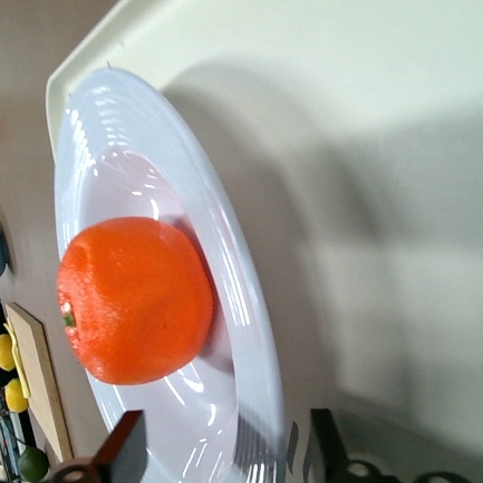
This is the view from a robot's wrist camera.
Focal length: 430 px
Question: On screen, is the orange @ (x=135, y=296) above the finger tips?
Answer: Yes.

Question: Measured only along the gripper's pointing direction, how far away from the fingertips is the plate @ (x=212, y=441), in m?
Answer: 0.04 meters.

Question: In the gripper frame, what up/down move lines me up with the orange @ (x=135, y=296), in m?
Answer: Move the gripper 0.05 meters up.

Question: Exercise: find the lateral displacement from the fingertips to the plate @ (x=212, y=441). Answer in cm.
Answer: 1 centimeter left.

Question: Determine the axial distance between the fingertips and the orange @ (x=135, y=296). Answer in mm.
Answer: 14 millimeters.

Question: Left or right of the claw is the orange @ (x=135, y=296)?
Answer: Left.

